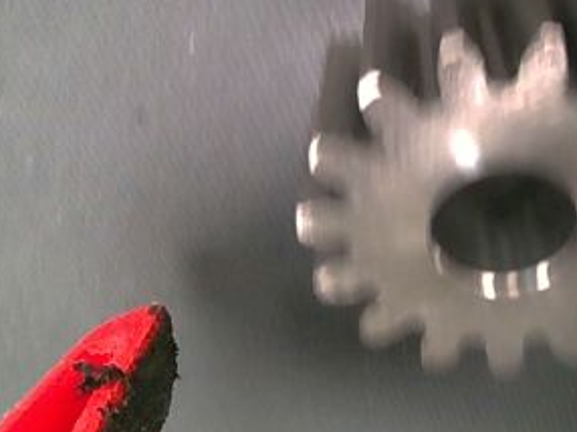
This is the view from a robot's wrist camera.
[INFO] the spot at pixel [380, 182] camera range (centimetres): 8.0
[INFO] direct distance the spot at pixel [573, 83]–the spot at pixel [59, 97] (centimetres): 6.7
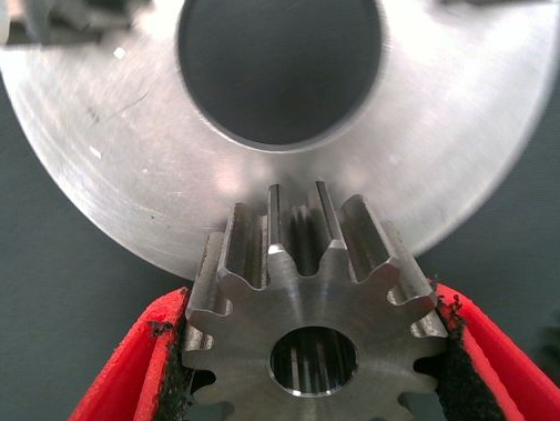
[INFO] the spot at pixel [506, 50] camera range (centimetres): 10.5
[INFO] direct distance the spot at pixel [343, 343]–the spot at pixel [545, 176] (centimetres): 8.9
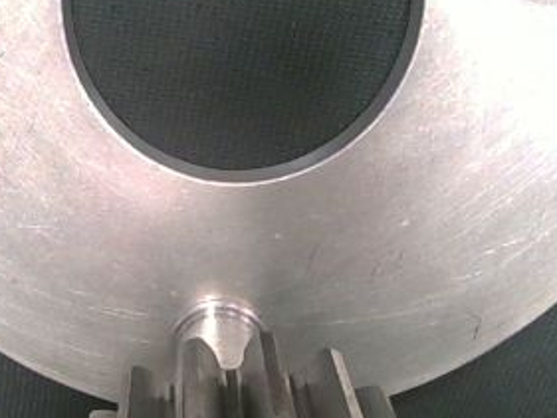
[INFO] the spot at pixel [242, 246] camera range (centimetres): 12.4
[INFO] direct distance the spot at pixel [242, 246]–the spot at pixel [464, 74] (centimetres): 4.2
